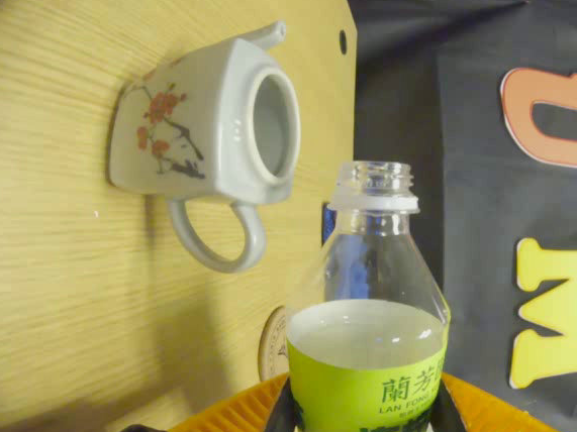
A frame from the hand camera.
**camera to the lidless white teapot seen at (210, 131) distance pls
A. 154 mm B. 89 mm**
B

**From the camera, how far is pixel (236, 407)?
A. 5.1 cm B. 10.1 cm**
B

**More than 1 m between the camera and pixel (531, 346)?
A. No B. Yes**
A

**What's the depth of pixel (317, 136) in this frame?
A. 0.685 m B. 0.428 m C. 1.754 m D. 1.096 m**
B

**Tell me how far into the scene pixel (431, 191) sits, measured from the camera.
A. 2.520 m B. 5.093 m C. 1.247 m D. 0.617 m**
D

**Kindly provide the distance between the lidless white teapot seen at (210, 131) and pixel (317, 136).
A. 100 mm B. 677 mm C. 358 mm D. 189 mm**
C

